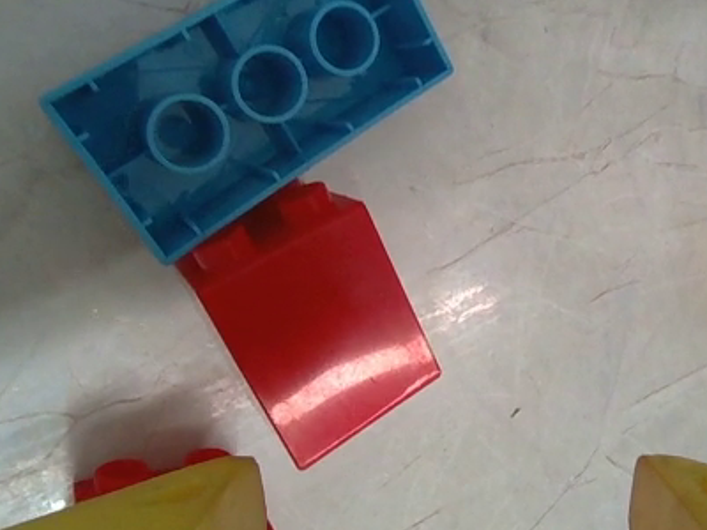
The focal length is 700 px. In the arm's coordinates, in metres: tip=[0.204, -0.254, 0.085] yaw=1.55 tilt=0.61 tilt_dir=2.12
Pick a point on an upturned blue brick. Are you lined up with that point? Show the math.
Upturned blue brick: at (248, 106)
Where the gripper would land, going straight down: (340, 405)
Error right in the image ≈ -0.010 m
Error up in the image ≈ 0.053 m
Image right, in the arm's axes = (cos(yaw), sin(yaw)) = (cos(1.55), sin(1.55)) = (0.021, 1.000)
Image up, in the arm's axes = (-sin(yaw), cos(yaw)) = (-1.000, 0.021)
Move = error right × image right + error up × image up = -0.010 × (0.021, 1.000) + 0.053 × (-1.000, 0.021) = (-0.053, -0.009) m
Goal = tip + move = (0.204, -0.254) + (-0.053, -0.009) = (0.151, -0.263) m
Length of the move = √((-0.053)² + (-0.009)²) = 0.054 m
Lined up (within 0.02 m)? 0.054 ≥ 0.02, so no
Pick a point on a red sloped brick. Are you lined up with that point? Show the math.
Red sloped brick: at (311, 325)
Where the gripper would land, going straight down: (340, 405)
Error right in the image ≈ -0.004 m
Error up in the image ≈ 0.015 m
Image right, in the arm's axes = (cos(yaw), sin(yaw)) = (cos(1.55), sin(1.55)) = (0.021, 1.000)
Image up, in the arm's axes = (-sin(yaw), cos(yaw)) = (-1.000, 0.021)
Move = error right × image right + error up × image up = -0.004 × (0.021, 1.000) + 0.015 × (-1.000, 0.021) = (-0.015, -0.004) m
Goal = tip + move = (0.204, -0.254) + (-0.015, -0.004) = (0.189, -0.258) m
Length of the move = √((-0.015)² + (-0.004)²) = 0.016 m
Lined up (within 0.02 m)? 0.016 < 0.02, so yes
